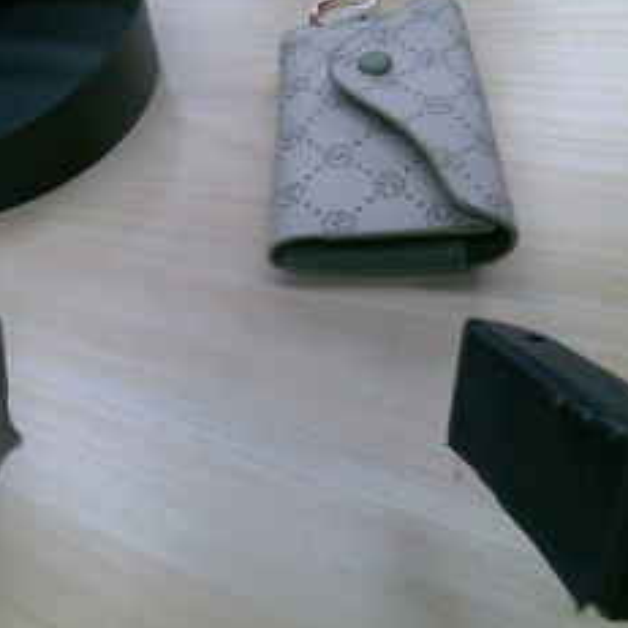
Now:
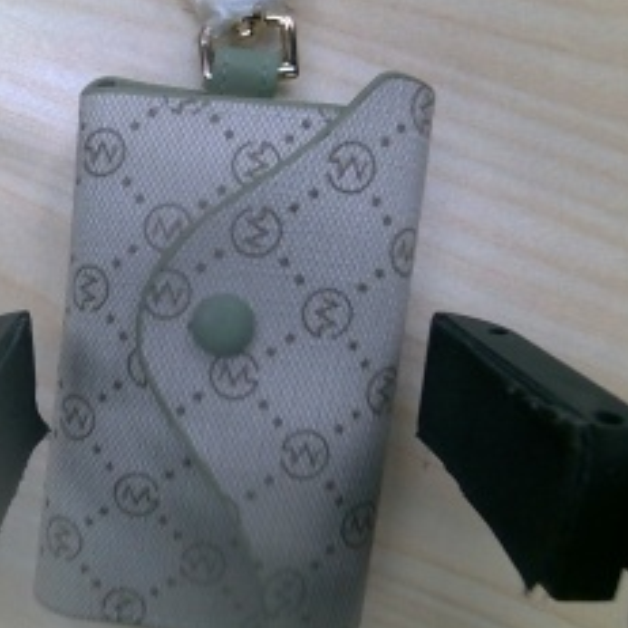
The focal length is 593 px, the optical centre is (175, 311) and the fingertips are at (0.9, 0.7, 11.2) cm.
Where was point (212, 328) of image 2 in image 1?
[370, 61]
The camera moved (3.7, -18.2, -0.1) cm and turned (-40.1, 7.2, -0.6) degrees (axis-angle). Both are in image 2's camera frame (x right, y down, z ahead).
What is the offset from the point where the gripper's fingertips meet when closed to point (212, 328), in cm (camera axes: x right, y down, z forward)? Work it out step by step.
Match in image 1: (370, 61)
Lens distortion: small
With the camera's turn undone = (370, 61) rotated by (40.1, -7.2, 0.6) degrees = (441, -789)
Parallax in y = -789 - 328 = -1117 px
Pixels from centre = -789 - 311 = -1100 px
Depth = (focal length * move down - pixels from centre * move ahead) / parallax = (593 * (-18.2) - (-1100) * (-0.1)) / (-1117) = (-10792.6 - 110) / (-1117) = -10902.6 / (-1117) = 9.8 cm
Right of the camera = (x - centre x) * depth / focal length = (212 - 175) * 9.8 / 593 = 0.6 cm
Down from the camera = (y - centre y) * depth / focal length = (328 - 311) * 9.8 / 593 = 0.3 cm
From the fingertips = (right, down, depth) - fingertips = (0.6, 0.3, 9.8) - (0.9, 0.7, 11.2) = (-0.3, -0.4, -1.4) cm
Between the fingers? yes
